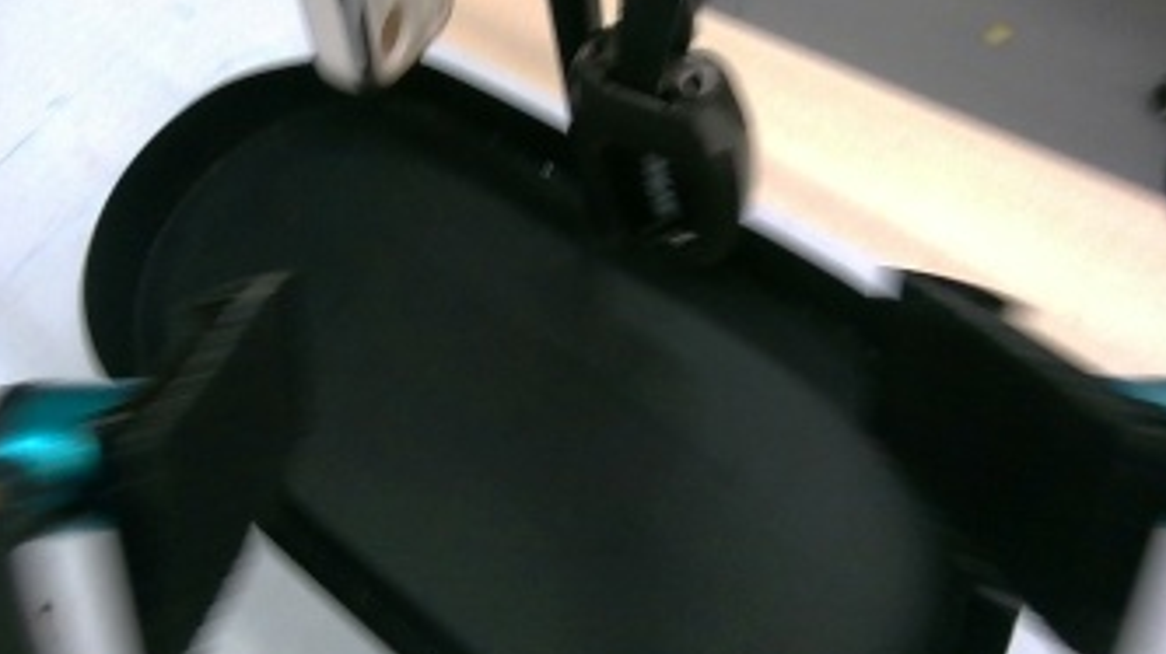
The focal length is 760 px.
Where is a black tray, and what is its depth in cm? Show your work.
Location: (604, 508)
Opposite edges: (110, 208), (960, 653)
Apparent size = √((960 - 110)² + (653 - 208)²) = 959 px
Real size ≈ 29.4 cm
Depth = focal length · real size / apparent size = 760 · 29.4 / 959 = 23.3 cm
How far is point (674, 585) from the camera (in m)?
0.21
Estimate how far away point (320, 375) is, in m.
0.25
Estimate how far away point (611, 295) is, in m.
0.25
